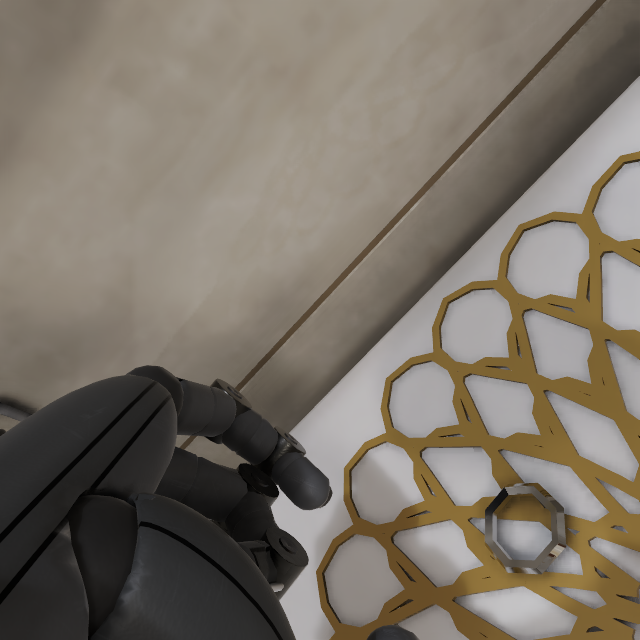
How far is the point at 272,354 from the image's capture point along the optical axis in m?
0.362

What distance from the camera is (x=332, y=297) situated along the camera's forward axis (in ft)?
1.131

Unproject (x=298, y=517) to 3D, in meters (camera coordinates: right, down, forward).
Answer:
(-0.011, 0.102, 0.292)

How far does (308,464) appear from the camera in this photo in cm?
15.6

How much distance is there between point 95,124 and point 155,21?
5.2 cm

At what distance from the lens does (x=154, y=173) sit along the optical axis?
0.271 meters

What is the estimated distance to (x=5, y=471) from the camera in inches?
2.87

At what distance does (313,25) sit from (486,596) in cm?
24.3

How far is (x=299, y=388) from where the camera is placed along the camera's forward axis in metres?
0.385

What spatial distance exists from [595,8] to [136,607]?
324 millimetres

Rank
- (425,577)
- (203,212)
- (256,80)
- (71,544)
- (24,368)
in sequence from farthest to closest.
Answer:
(24,368), (203,212), (256,80), (425,577), (71,544)

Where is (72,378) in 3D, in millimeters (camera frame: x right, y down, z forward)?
(-146, 34, 332)

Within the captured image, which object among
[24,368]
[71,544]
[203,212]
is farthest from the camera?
[24,368]

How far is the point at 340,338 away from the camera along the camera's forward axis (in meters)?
0.367

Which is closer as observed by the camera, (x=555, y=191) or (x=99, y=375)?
(x=555, y=191)

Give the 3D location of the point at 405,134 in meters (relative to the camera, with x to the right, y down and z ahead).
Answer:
(0.044, -0.096, 0.292)

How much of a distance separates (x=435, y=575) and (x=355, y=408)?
3.75 inches

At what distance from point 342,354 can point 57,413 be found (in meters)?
0.292

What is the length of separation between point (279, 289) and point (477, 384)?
0.134m

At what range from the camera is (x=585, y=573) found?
0.595 feet

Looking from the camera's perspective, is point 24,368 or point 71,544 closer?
point 71,544

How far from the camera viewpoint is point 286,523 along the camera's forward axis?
0.972 feet

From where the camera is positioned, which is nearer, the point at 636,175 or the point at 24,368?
the point at 636,175
